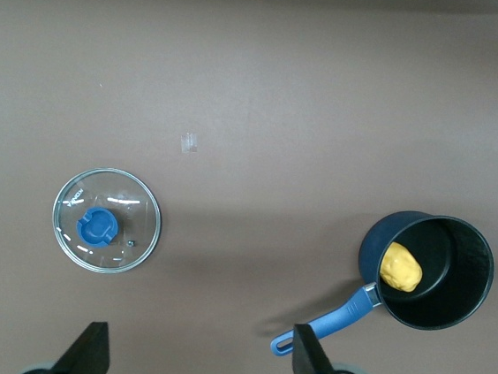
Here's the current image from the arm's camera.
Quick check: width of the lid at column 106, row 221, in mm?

172 mm.

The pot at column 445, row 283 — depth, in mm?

556 mm.

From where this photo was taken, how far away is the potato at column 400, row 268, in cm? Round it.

51 cm.

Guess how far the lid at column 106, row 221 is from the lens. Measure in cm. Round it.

50 cm.

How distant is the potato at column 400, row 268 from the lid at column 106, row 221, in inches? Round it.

18 in.

